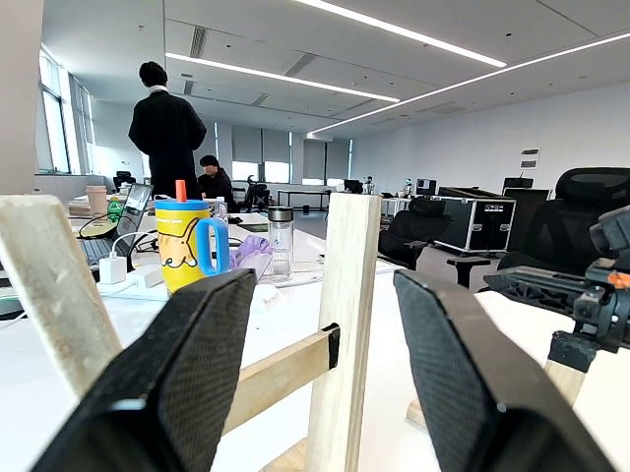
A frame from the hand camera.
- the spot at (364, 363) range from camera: 0.202 m
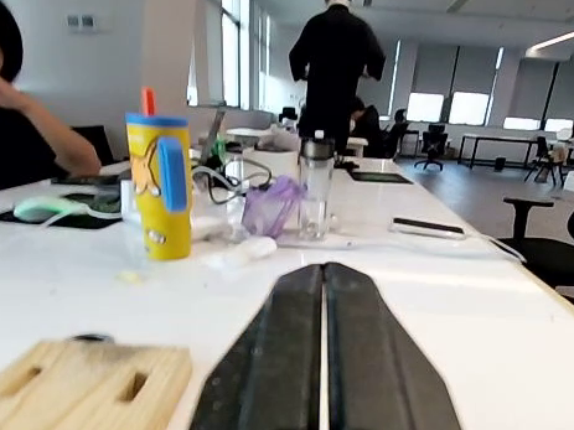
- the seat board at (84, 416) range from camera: 0.246 m
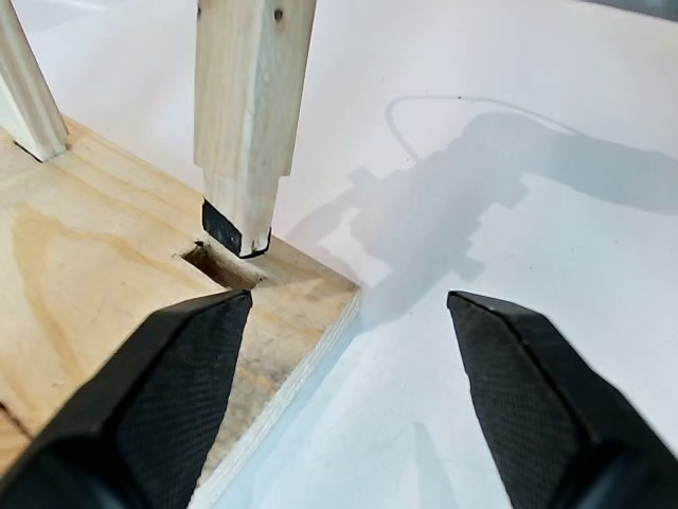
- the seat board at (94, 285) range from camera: 0.127 m
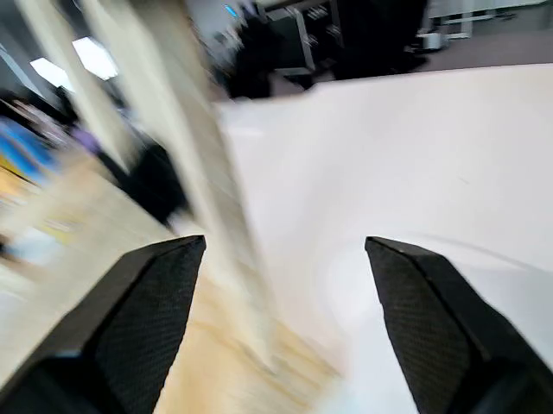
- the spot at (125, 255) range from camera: 0.071 m
